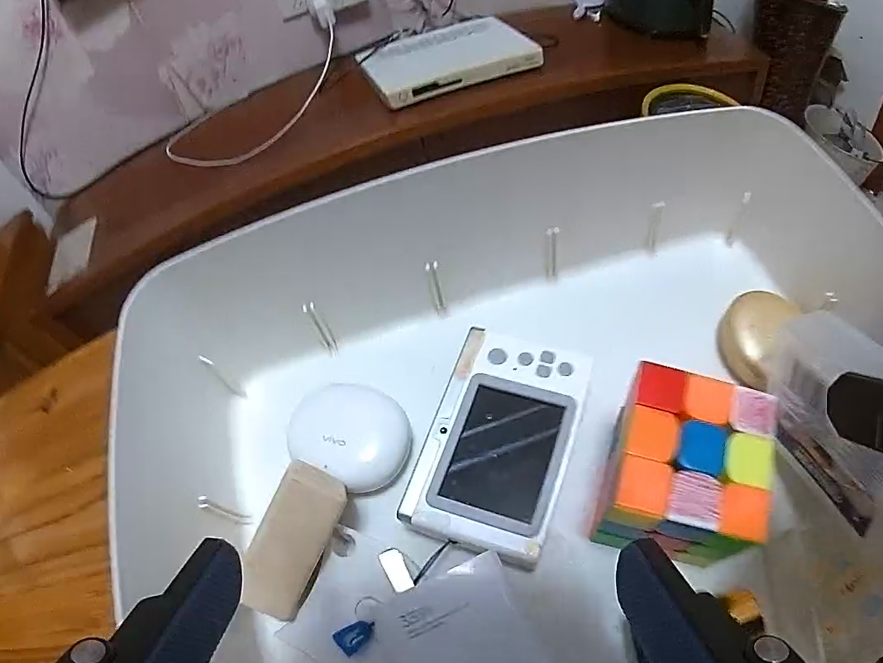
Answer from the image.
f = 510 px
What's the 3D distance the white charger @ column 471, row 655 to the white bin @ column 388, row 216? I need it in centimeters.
16.7 cm.

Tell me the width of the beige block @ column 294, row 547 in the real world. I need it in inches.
1.0 in.

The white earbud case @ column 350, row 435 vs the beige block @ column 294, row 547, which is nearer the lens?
The beige block.

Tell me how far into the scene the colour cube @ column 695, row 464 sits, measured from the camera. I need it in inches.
5.6 in.

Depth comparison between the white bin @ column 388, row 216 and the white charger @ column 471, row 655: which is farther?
The white bin.

